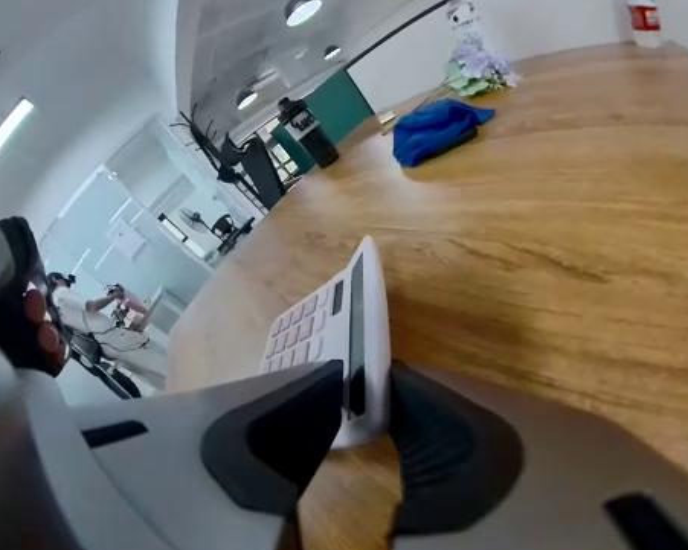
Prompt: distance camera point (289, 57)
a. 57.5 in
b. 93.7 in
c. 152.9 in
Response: c

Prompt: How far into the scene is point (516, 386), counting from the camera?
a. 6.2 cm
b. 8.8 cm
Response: b

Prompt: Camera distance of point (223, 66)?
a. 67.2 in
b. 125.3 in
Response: b

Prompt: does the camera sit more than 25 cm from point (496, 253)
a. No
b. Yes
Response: a

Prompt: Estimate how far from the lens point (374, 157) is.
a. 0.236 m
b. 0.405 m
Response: b

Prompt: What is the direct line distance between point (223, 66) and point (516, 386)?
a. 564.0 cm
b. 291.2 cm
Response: a

